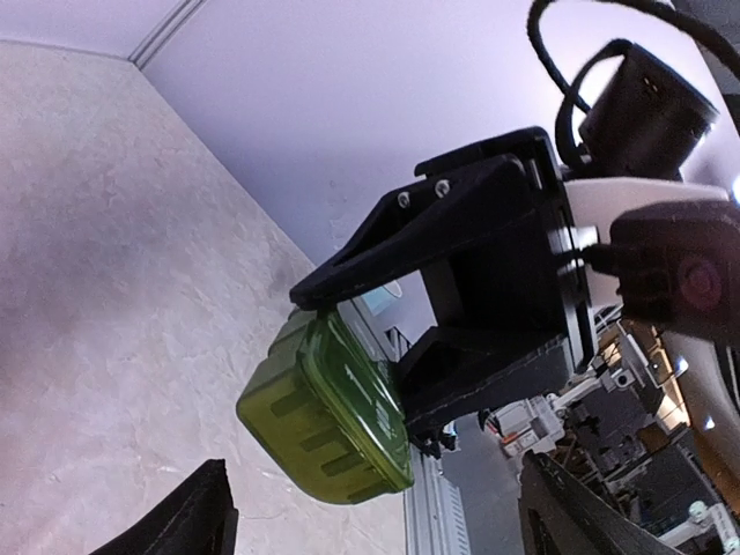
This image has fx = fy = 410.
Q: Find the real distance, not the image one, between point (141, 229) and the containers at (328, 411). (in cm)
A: 35.1 centimeters
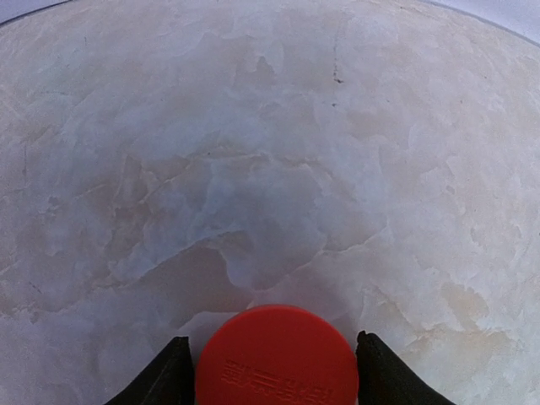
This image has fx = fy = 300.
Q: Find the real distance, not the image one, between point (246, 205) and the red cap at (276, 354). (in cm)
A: 5.7 centimeters
